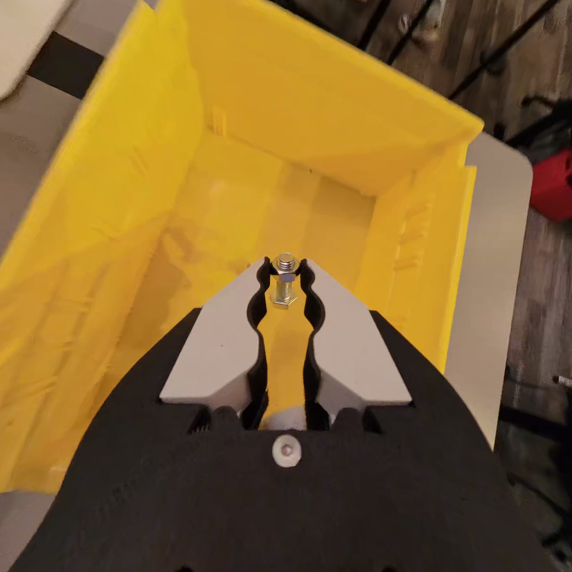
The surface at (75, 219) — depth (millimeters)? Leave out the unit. 117
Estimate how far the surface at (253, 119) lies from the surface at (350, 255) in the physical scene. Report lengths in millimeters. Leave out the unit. 151
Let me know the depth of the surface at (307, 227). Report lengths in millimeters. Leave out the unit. 238
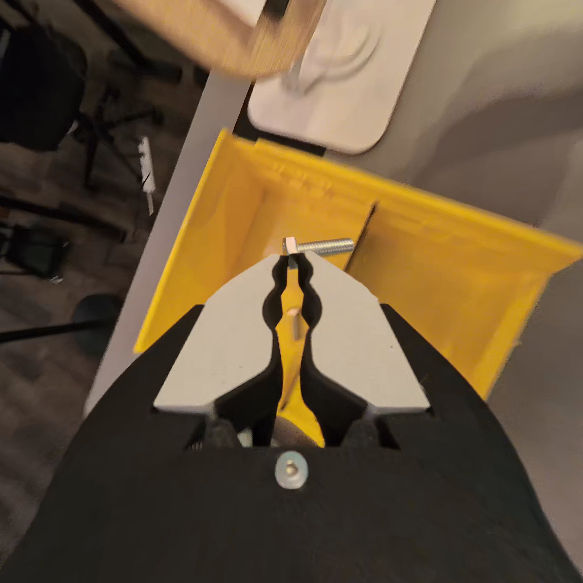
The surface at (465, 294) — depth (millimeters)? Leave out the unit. 275
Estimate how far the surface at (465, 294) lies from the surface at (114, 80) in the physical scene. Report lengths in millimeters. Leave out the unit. 2388
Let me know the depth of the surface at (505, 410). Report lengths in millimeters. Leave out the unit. 274
